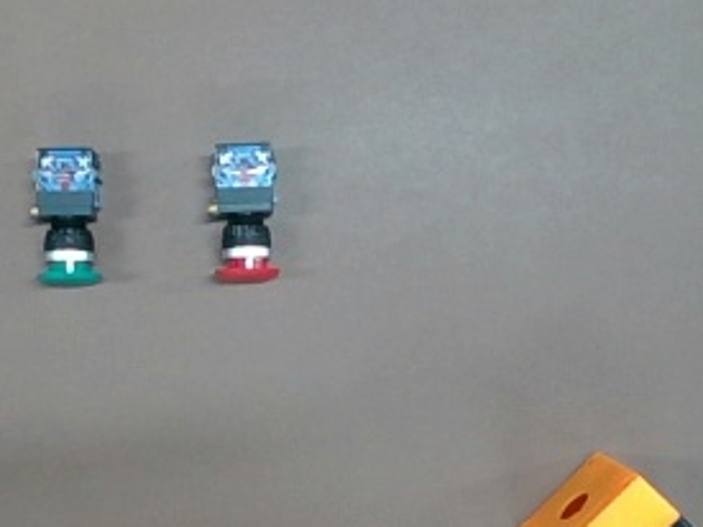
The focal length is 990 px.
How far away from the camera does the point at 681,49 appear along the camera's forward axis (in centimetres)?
63.0

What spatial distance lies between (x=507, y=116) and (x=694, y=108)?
110mm

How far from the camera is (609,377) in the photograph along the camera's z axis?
628 mm

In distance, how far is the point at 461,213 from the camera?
62.1 centimetres

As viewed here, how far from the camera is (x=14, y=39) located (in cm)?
60.1

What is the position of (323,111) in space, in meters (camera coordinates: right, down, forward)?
(-0.019, -0.090, 0.615)

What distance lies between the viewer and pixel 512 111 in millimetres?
623

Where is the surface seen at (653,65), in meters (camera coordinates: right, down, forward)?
(0.176, -0.114, 0.629)

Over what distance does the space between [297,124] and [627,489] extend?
0.934 feet

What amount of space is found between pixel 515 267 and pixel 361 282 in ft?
0.307

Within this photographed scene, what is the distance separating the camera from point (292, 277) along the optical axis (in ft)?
2.014

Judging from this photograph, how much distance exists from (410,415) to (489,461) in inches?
2.28

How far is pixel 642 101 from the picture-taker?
62.9 centimetres

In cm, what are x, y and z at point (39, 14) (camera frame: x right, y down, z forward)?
(-18.8, -14.9, 60.2)

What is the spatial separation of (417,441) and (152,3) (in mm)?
311

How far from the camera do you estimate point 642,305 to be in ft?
2.065

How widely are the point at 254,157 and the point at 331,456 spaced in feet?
0.622

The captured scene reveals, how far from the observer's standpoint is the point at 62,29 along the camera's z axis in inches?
23.73
